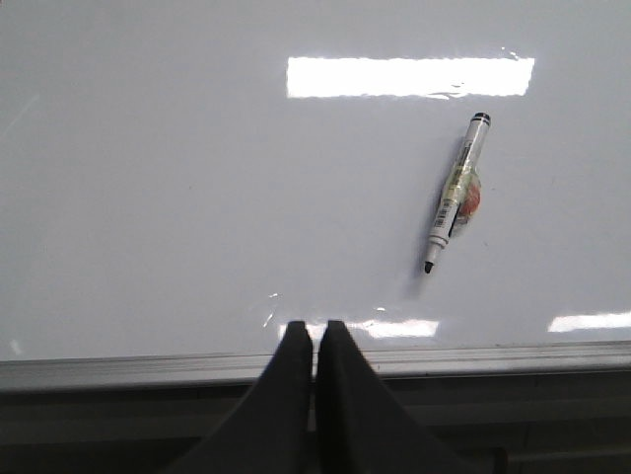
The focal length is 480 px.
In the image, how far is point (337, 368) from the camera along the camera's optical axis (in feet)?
0.29

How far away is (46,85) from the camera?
36.9cm

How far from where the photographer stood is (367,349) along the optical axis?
0.34 meters

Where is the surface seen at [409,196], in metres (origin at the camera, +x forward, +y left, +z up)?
(0.378, -0.073, 0.016)

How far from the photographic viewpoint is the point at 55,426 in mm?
334

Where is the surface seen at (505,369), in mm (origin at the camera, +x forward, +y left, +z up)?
(345, -133, -107)

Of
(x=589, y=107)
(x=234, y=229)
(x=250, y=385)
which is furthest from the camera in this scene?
(x=589, y=107)

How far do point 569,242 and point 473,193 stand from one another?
0.09m

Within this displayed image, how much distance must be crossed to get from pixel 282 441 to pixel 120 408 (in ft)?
1.00

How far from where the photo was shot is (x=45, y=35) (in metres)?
0.38

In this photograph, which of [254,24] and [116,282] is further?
[254,24]

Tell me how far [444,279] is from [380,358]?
0.08 metres

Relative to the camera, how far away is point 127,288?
0.33 meters

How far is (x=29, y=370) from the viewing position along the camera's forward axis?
30.9 centimetres

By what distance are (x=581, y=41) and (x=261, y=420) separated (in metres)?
0.48

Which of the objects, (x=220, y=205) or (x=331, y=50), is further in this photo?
(x=331, y=50)

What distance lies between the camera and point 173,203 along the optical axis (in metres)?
0.35

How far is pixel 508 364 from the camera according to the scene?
0.35m

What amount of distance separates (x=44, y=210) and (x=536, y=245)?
363 millimetres

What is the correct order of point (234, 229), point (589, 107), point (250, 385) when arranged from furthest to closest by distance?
1. point (589, 107)
2. point (234, 229)
3. point (250, 385)

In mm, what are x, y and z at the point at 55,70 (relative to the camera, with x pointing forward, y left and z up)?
(374, 198, 111)

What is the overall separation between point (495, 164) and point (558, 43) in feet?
0.46

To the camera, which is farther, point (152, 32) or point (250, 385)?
point (152, 32)
